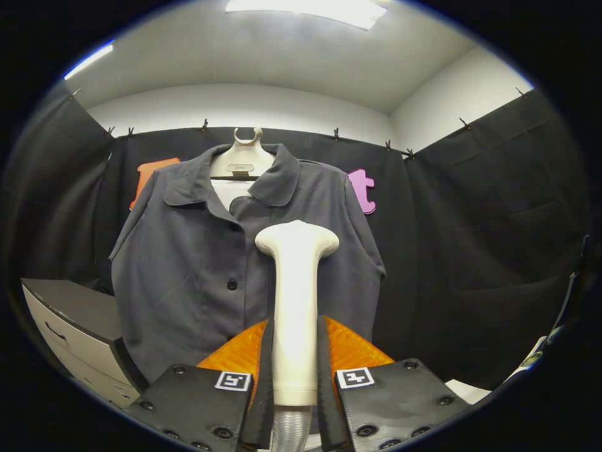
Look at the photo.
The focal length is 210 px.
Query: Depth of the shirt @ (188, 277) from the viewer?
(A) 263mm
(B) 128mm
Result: (A) 263mm
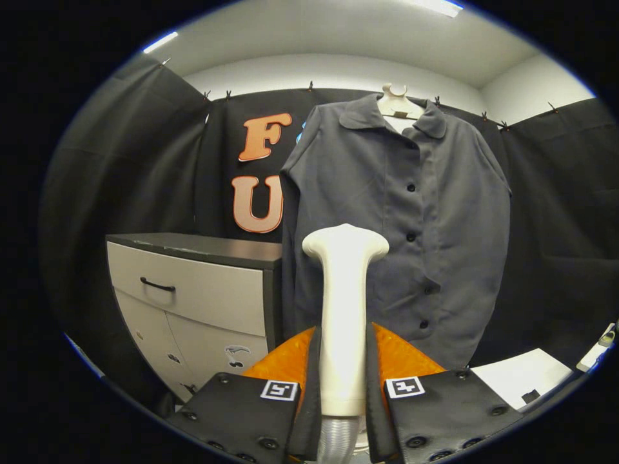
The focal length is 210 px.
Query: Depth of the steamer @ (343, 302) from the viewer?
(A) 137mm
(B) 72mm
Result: (A) 137mm
